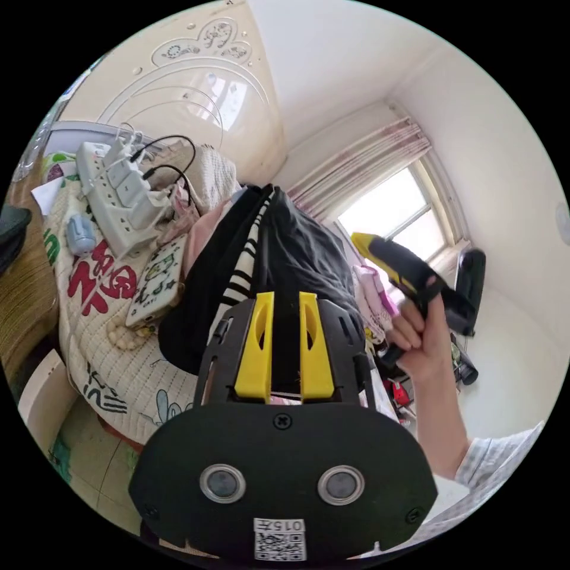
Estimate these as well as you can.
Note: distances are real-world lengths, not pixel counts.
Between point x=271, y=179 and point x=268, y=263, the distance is 230.8 centimeters.
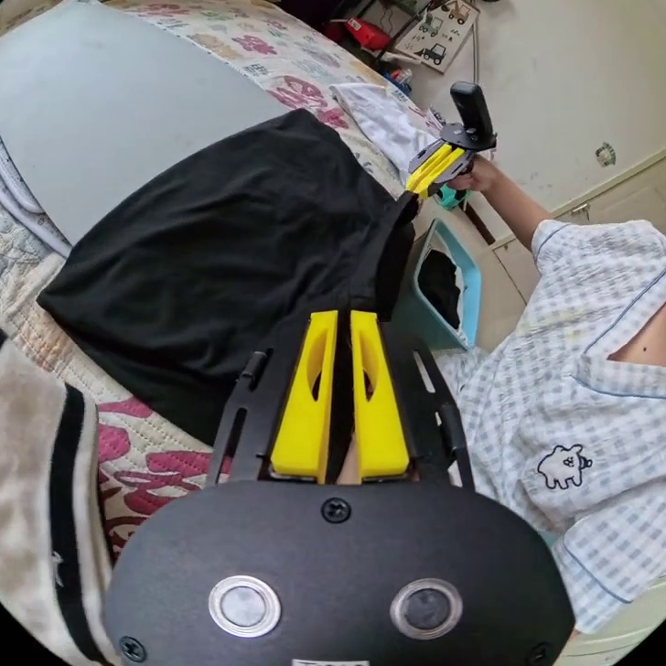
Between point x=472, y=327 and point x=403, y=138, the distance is 88.8 centimeters.
